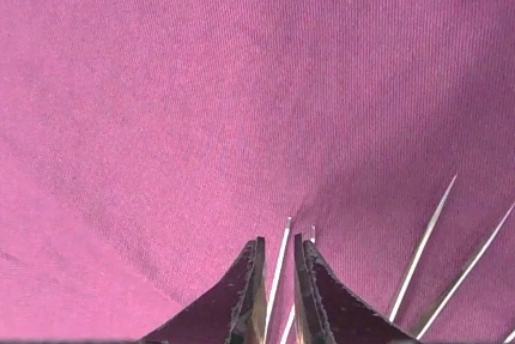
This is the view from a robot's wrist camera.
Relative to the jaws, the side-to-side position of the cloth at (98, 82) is 57 mm to the left.
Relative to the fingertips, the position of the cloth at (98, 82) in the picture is higher.
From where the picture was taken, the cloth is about 162 mm away.
